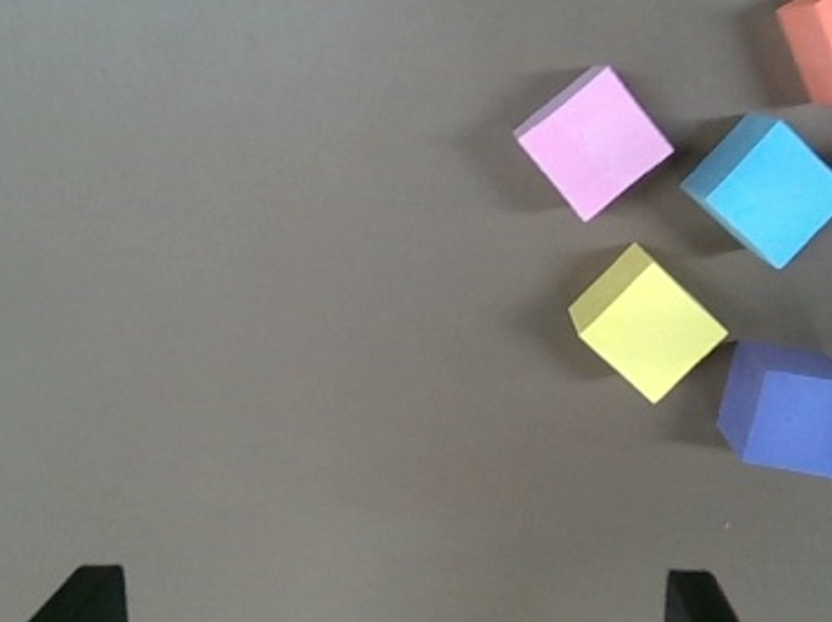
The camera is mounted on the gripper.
Q: Which way sideways should the yellow block at [642, 323] move so that it sits halfway across the photo horizontally?
A: Left.
Q: In image coordinates, must the yellow block at [642, 323] move up or down to reach the light blue block at [762, 182]?
A: Up.
Q: Is the pink block at [595, 142] too wide for gripper fingers that max out at 10 centimetres? (yes/no)
A: No.
Q: If the camera stays put, does the pink block at [595, 142] need to go right or left to end up horizontally centred?
A: Left.
Q: Where is the pink block at [595, 142] relative to the light blue block at [762, 182] in the image, left or right?
A: Left.
Q: In the picture, would the purple block at [788, 408] be moved right or left to get to the pink block at [595, 142]?
A: Left.
Q: Is the light blue block at [762, 182] too wide for the robot's fingers, which open to 4 centimetres? (yes/no)
A: Yes.
Q: When the yellow block at [642, 323] is moved to the pink block at [595, 142], is the motion up or down in the image?
A: Up.
